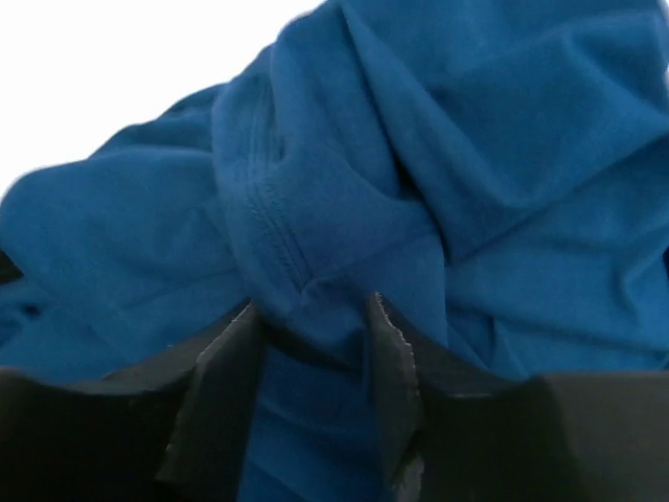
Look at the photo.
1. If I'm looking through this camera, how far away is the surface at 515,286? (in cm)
15.7 cm
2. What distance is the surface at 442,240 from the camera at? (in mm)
155 mm
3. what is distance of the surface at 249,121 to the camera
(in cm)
14.7 cm
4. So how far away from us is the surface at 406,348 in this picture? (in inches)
3.7 in
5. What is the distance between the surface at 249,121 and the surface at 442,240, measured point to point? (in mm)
84 mm
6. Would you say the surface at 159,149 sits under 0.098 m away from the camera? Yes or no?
no
